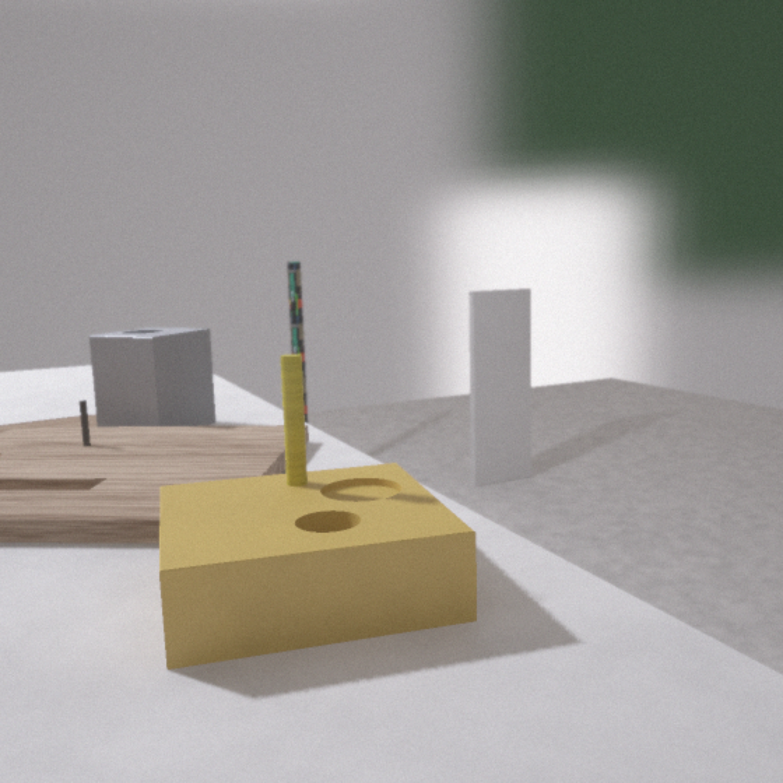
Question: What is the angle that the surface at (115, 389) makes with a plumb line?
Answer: 0°

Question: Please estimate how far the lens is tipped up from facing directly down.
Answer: 80°

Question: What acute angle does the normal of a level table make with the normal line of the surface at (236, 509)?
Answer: 0°

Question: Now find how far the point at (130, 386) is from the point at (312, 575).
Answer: 14.4 inches

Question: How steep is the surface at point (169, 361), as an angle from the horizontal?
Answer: 90°

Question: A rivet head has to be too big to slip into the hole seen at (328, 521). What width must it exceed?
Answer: 1.0 inches

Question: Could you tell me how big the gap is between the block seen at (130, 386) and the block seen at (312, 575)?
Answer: 9.6 inches

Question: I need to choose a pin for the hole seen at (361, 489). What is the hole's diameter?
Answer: 1.3 inches

